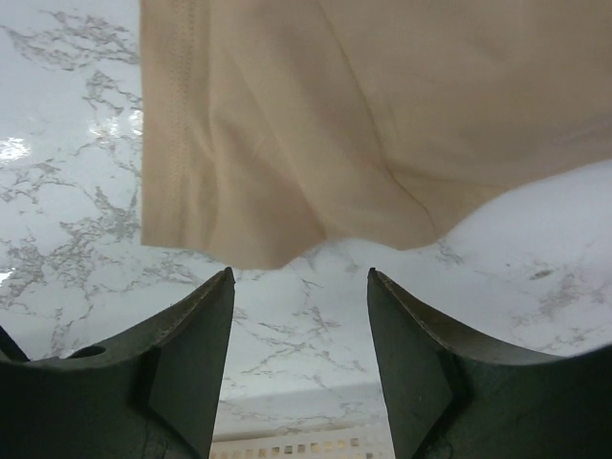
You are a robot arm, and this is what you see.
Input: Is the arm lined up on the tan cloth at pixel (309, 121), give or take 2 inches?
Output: Yes
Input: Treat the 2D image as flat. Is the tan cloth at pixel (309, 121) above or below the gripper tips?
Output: Above
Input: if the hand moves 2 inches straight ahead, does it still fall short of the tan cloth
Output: Yes
